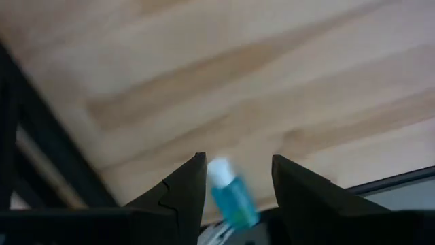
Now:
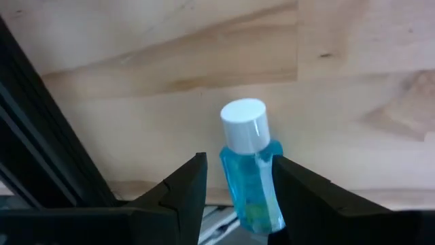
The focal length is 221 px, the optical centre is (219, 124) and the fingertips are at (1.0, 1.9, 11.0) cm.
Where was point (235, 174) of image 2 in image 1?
[220, 198]
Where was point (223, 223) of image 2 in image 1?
[221, 232]
